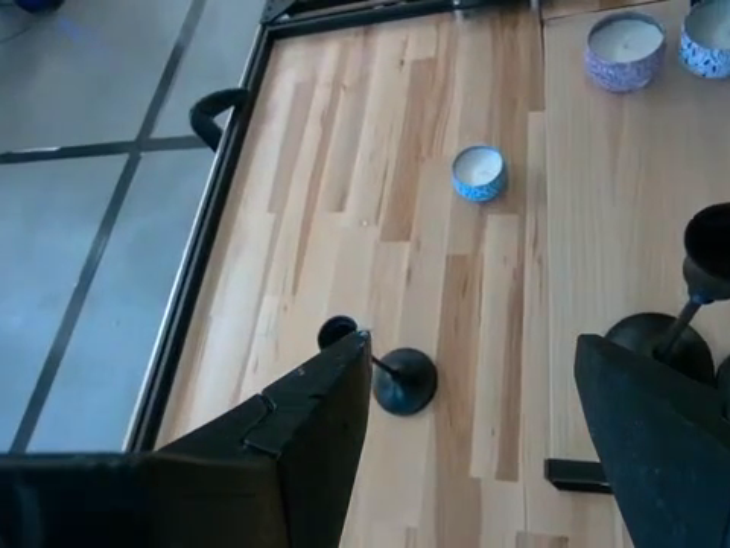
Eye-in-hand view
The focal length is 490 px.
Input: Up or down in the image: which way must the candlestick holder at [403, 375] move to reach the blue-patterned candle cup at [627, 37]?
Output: Up.
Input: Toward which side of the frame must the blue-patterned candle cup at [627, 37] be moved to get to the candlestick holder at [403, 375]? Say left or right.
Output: Left.
